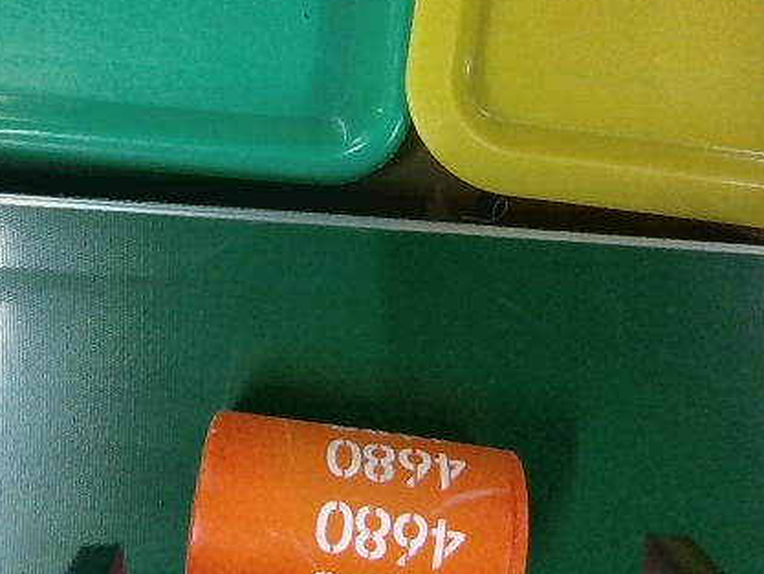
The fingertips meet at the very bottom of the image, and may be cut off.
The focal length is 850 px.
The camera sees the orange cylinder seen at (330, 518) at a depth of 8.0 inches.
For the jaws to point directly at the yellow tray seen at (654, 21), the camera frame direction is up.
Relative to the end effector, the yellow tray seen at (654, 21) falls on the right.
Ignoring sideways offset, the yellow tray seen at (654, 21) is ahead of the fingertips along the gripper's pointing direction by 5.6 inches.
